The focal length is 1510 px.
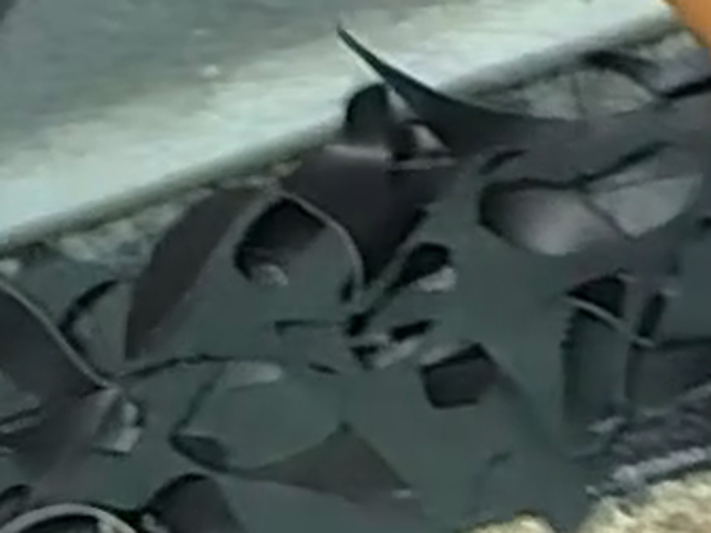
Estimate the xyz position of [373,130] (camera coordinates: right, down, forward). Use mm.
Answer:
(6, -46, 510)

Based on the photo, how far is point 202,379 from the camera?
0.54 m

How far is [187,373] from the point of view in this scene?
1.756 ft

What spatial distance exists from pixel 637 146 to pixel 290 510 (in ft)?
0.56

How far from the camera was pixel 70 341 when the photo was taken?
0.55 m

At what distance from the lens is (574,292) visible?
496 mm

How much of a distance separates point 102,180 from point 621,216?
18.0 cm

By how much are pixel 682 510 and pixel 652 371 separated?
47mm

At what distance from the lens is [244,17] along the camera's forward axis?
51.3cm

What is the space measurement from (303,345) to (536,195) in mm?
97

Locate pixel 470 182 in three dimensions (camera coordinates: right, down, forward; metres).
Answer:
(0.038, -0.027, 0.498)

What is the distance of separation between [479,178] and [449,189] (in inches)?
0.42

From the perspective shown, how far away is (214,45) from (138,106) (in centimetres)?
3.6

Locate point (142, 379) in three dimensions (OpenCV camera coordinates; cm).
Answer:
(-7.5, 4.0, 53.6)

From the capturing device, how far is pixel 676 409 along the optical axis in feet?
1.58

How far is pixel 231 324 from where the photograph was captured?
53.4 centimetres

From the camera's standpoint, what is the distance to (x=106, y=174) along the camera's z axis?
0.53 m

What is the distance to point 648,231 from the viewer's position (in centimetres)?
51.4
